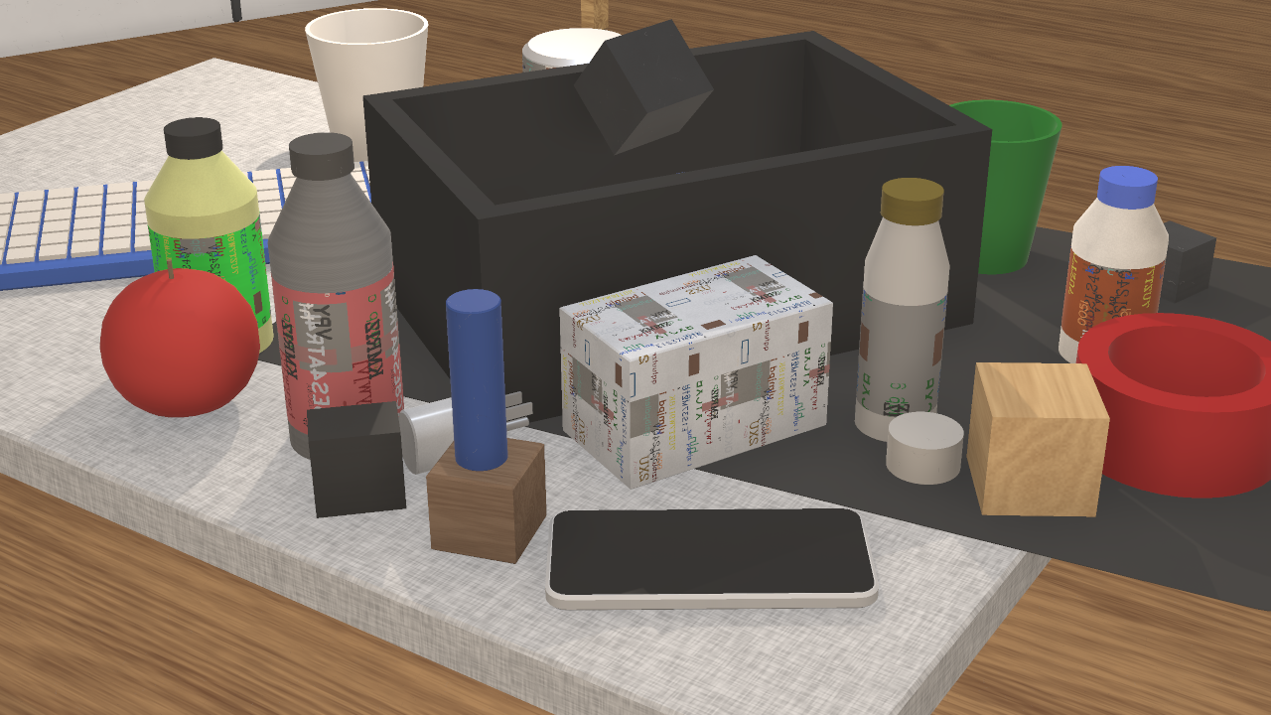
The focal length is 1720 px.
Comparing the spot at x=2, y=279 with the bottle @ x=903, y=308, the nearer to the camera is the bottle @ x=903, y=308.
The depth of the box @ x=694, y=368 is 837 mm.
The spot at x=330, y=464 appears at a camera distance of 815 mm.
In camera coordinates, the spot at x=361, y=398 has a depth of 857 mm.
